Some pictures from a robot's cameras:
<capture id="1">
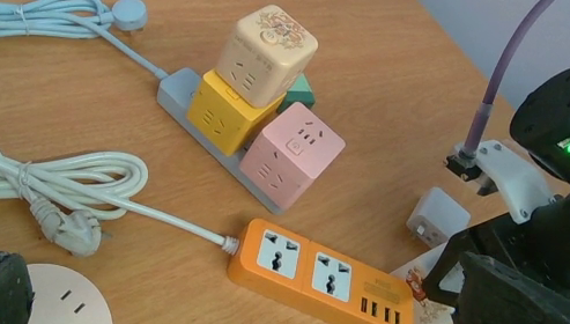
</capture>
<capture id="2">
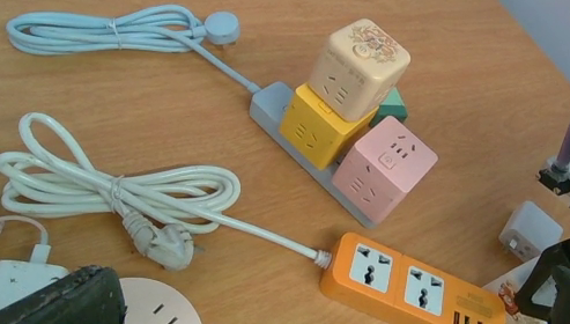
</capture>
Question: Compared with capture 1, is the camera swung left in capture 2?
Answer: yes

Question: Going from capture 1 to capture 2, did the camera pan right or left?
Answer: left

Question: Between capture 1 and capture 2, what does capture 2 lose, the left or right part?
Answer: right

